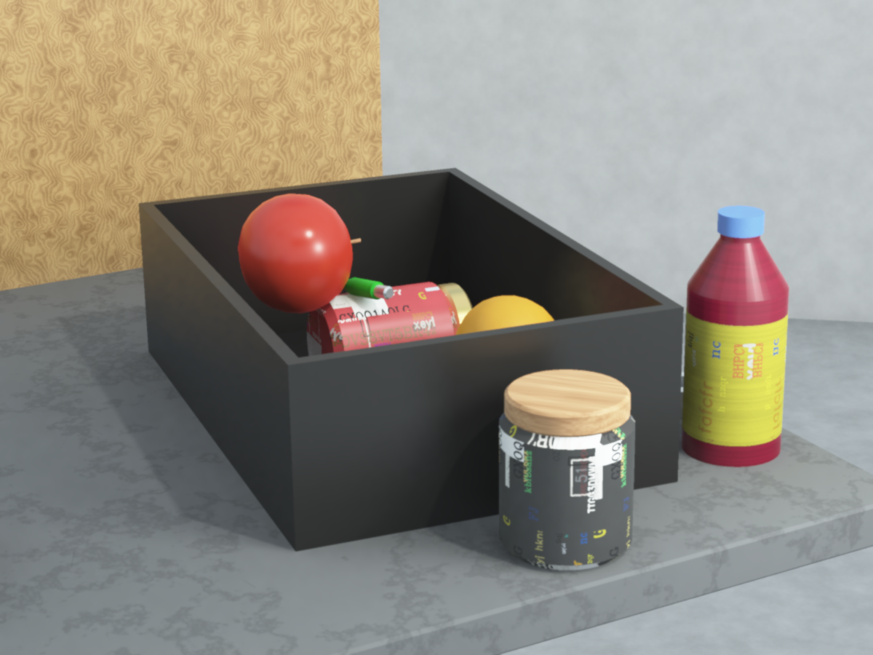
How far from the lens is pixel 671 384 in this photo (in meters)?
1.187

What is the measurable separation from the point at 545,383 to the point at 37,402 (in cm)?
43.6

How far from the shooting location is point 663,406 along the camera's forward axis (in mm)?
1190

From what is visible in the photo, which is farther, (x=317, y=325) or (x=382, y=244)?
(x=382, y=244)

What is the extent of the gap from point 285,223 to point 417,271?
256 millimetres

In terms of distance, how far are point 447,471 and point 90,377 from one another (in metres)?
0.376

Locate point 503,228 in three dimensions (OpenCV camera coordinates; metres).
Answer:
(0.051, -0.074, 1.404)

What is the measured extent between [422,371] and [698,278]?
21.3 cm

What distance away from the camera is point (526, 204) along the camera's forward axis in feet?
12.451

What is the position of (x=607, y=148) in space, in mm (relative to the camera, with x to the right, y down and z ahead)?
(342, -358, 3725)

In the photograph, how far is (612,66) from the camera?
3.669 m

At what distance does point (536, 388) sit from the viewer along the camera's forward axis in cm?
109.8

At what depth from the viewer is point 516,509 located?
1092 millimetres

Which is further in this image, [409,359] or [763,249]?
[763,249]

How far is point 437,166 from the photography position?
3804 mm

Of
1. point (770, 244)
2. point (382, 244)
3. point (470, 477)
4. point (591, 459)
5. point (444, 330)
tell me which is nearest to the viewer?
point (591, 459)

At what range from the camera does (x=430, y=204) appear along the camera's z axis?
1497 mm

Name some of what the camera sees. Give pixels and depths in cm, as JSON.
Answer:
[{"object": "jar", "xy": [566, 469], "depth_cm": 106.8}]
